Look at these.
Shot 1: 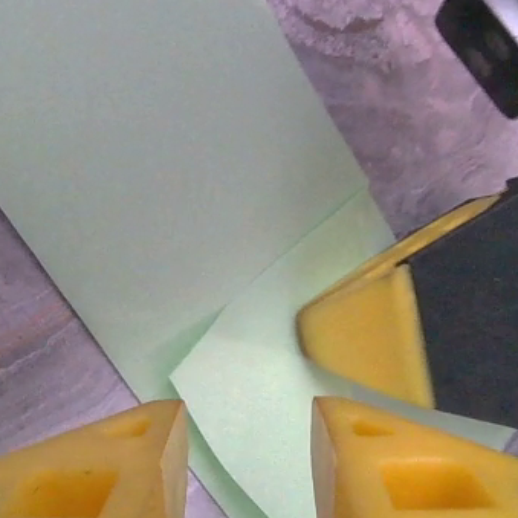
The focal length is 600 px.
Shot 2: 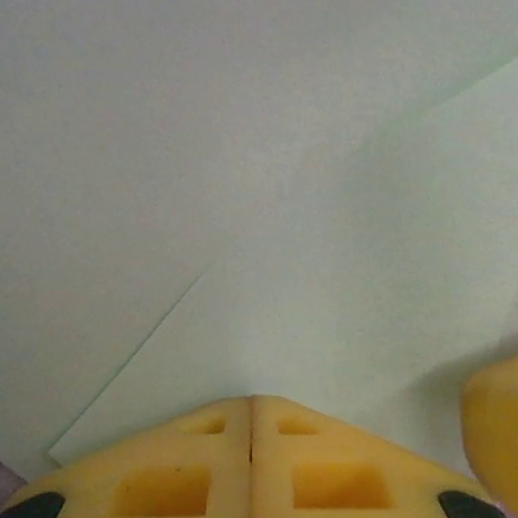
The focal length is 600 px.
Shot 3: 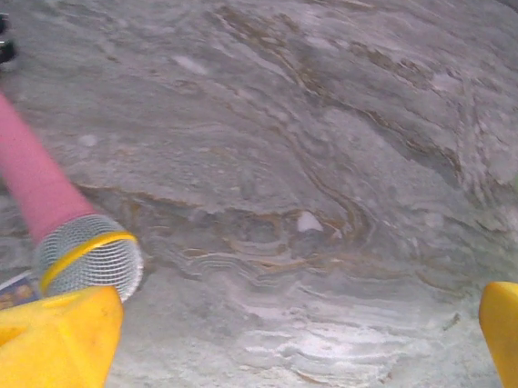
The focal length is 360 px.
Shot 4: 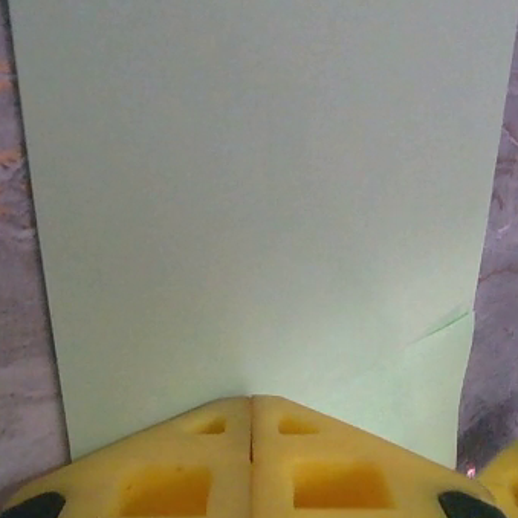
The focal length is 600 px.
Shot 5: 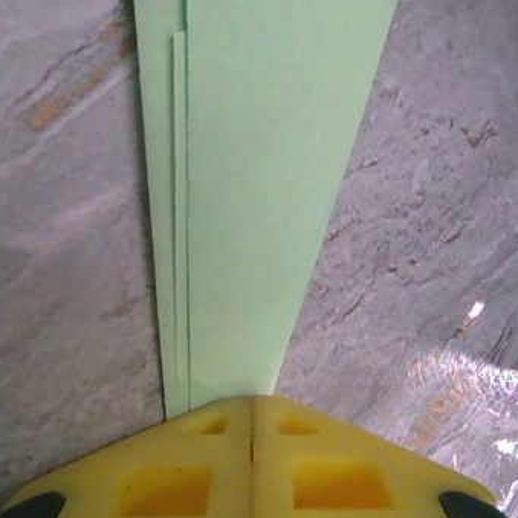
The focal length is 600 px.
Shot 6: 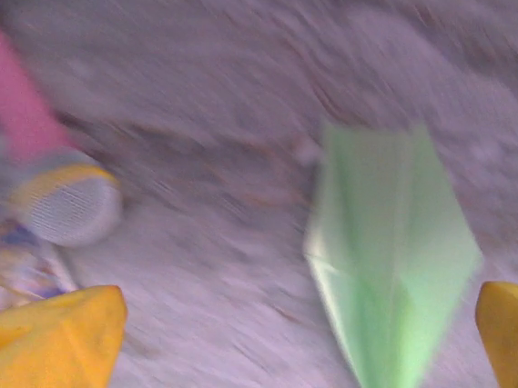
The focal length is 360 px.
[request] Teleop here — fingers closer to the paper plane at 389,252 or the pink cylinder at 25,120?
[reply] The paper plane.
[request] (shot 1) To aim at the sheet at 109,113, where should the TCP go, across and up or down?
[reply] 0.034 m left, 0.028 m up.
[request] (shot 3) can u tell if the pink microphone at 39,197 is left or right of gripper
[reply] Left.
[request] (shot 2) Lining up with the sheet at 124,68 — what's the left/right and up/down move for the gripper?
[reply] 0.015 m left, 0.055 m up.
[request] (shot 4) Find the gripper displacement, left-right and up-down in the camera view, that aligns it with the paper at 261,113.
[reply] 0.002 m right, 0.047 m up.
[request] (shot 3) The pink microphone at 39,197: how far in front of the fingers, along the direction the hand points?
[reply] 0.108 m.
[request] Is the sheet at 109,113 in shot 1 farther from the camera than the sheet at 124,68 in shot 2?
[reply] Yes.
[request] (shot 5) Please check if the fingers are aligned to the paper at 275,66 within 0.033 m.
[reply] No.
